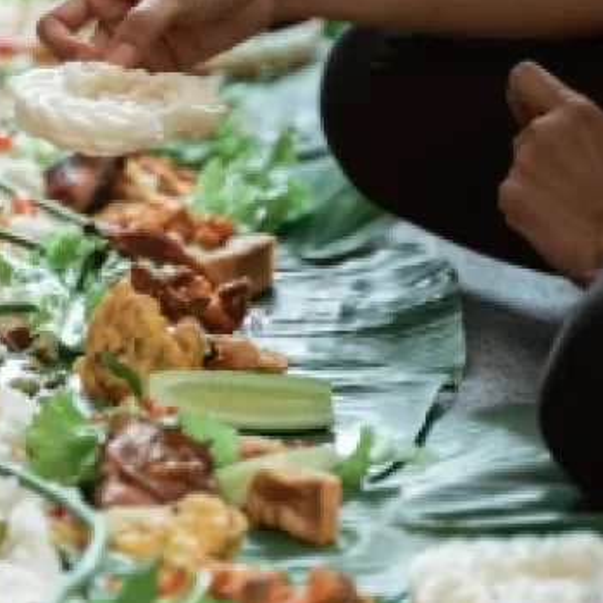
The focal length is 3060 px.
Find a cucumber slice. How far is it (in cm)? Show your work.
Pixel: (248, 398)
Endpoints: (149, 386), (333, 409)
Span in the image = sqrt((333 - 149)^2 + (409 - 386)^2) = 185 px
Physical span: about 10.2 cm
Distance = focal length * physical span / span in the image = 3060 * 10.2 / 185 = 168.7 cm
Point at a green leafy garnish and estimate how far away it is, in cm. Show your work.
Pixel: (62, 441)
Endpoints: (54, 393), (73, 484)
Span in the image = sqrt((73 - 54)^2 + (484 - 393)^2) = 93 px
Physical span: about 4.8 cm
Distance = focal length * physical span / span in the image = 3060 * 4.8 / 93 = 157.9 cm
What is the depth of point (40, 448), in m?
1.593
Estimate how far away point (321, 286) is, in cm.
195.9
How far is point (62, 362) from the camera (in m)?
1.771
